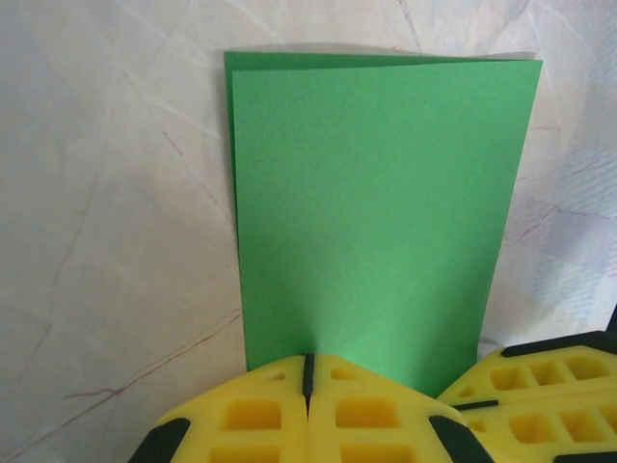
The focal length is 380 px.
What's the distance between the green paper at (376, 212) and pixel (302, 394)? Reply in plain English. It's about 4.3 cm.
What's the distance between pixel (72, 446) and pixel (522, 399)? Reply in plain English. It's about 12.1 cm.
What's the distance between pixel (556, 252) and pixel (204, 203)? Reply in plain English. It's about 17.8 cm.
What's the distance between pixel (258, 296) and pixel (469, 352)? Reply in plain English. It's about 11.2 cm.
Is pixel (204, 203) further back in the scene than the green paper at (376, 212)? no
What's the camera's distance to pixel (72, 446)? Reply in plain English. The depth is 6.4 cm.
